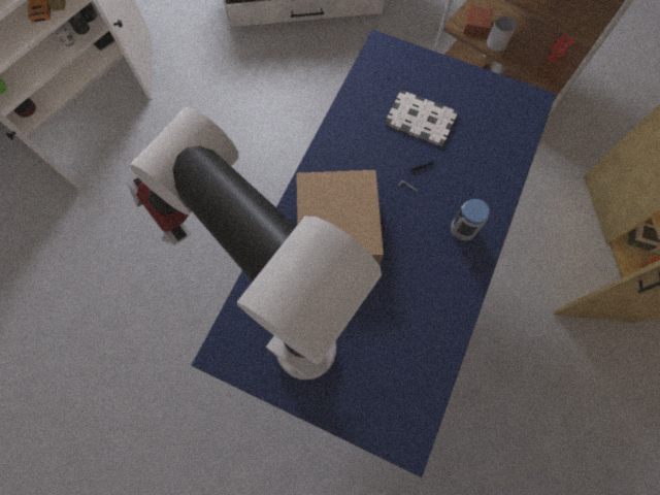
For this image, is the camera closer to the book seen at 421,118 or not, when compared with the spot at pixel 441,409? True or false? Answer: false
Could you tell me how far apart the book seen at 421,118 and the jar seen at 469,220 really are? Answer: approx. 0.37m
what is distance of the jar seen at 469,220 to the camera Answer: approx. 1.08m
